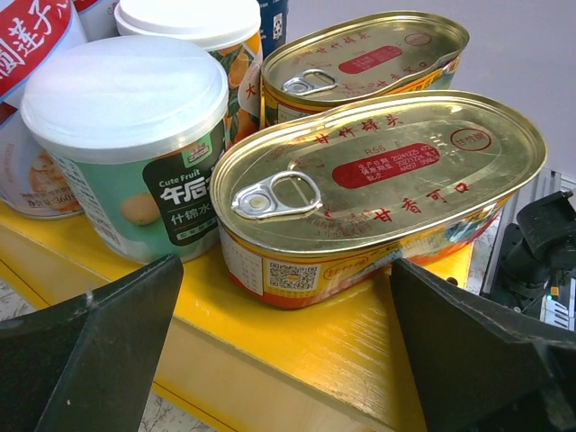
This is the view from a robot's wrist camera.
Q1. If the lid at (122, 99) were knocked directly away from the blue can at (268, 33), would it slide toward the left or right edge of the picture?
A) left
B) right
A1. A

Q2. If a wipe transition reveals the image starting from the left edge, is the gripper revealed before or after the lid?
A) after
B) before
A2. A

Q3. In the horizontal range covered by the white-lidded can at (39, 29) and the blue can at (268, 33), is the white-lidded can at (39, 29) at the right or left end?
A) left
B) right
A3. A

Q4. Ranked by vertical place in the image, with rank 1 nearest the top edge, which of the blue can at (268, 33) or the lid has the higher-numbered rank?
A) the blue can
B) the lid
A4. B

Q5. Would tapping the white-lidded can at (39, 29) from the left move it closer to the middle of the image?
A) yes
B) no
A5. A

